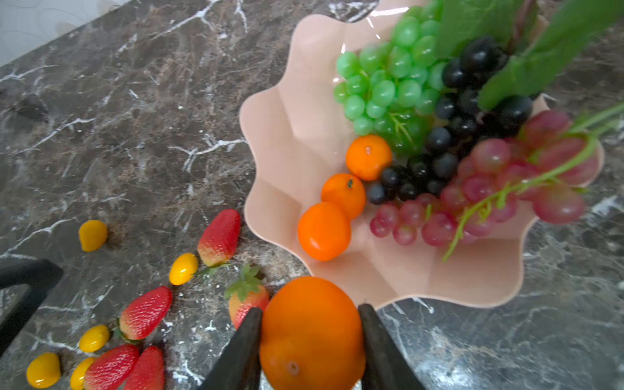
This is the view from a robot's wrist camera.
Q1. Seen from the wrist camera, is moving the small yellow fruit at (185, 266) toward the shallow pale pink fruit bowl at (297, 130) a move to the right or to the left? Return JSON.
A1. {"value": "right"}

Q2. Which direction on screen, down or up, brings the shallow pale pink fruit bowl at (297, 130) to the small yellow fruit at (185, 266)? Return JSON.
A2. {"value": "down"}

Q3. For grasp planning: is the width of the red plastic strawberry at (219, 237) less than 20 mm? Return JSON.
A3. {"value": false}

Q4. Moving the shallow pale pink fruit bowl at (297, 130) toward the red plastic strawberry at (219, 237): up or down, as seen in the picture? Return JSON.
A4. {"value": "down"}

